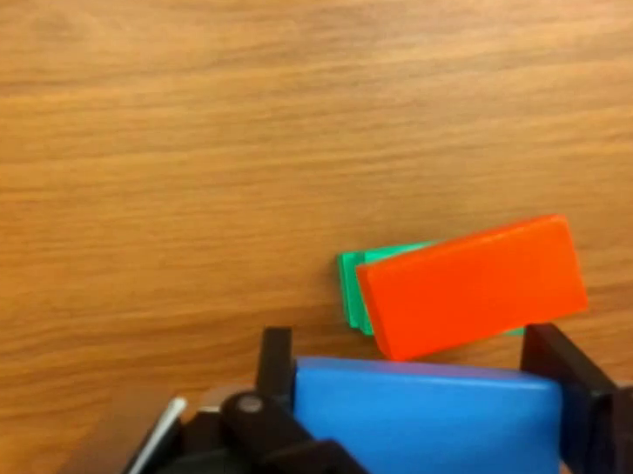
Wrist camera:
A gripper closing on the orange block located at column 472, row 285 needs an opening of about 0.030 metres.
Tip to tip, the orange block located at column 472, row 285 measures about 0.062 metres.
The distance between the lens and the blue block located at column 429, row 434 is 0.141 metres.
